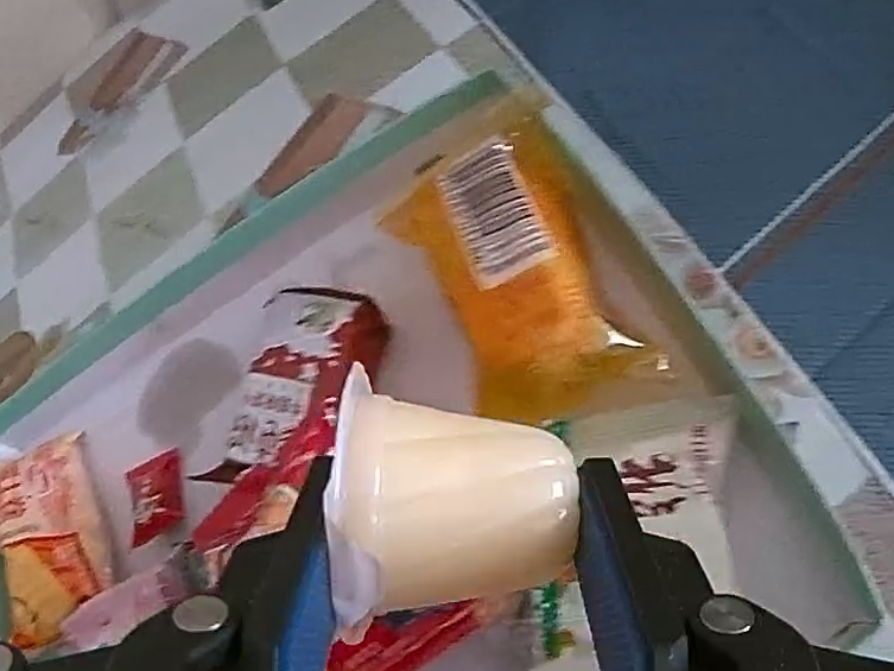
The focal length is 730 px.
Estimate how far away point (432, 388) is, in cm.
25.4
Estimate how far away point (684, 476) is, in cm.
19.3
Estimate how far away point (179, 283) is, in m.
0.288
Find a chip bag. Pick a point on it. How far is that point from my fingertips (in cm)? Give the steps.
Where the fingertips would meet: pixel (458, 485), depth: about 12.9 cm
Chip bag: pixel (489, 216), depth: about 22.0 cm
Ahead = object depth - fingertip depth = 22.0 - 12.9 = 9.1 cm
Right of the fingertips: about 1.0 cm
Down from the fingertips: about -5.7 cm
Straight-line distance = sqrt(ahead^2 + right^2 + down^2) = sqrt(9.1^2 + 1.0^2 + (-5.7)^2) = 10.8 cm
